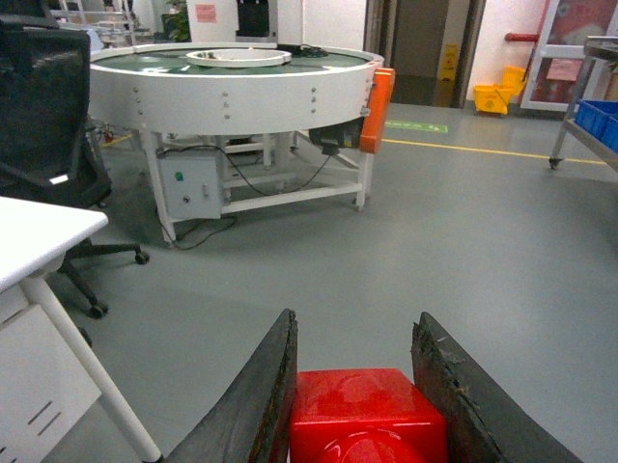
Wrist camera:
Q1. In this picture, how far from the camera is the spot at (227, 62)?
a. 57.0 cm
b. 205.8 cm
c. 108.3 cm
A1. b. 205.8 cm

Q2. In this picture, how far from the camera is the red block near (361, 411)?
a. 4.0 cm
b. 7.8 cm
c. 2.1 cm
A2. b. 7.8 cm

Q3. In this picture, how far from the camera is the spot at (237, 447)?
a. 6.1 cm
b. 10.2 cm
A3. a. 6.1 cm

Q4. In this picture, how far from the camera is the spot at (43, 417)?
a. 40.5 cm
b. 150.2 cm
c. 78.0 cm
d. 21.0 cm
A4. c. 78.0 cm

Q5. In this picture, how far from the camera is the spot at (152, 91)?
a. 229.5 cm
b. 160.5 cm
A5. b. 160.5 cm

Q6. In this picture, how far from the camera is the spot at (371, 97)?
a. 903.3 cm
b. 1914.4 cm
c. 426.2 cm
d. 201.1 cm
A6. d. 201.1 cm

